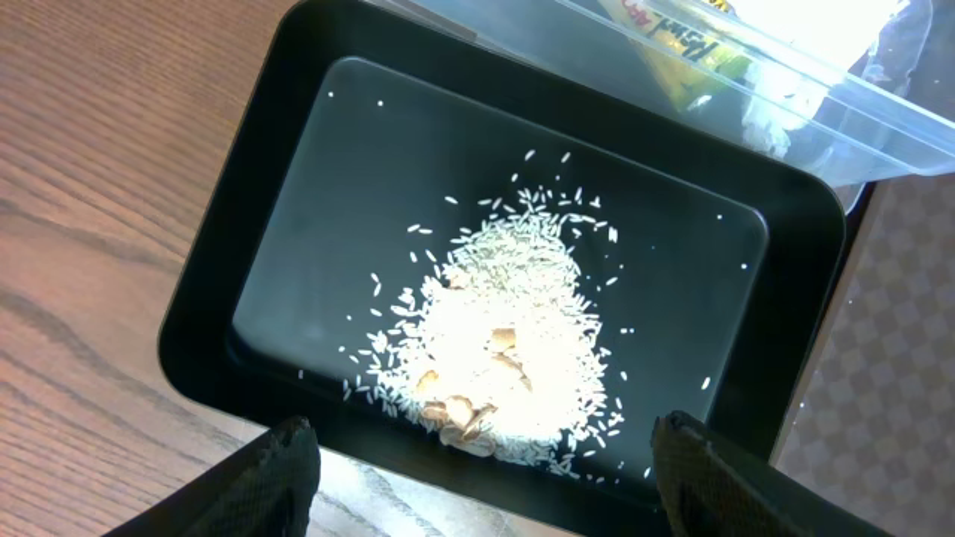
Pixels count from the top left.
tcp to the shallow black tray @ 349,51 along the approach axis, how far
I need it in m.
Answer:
About 0.193 m.
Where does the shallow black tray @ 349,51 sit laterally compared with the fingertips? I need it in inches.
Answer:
Left: 2.6 in.
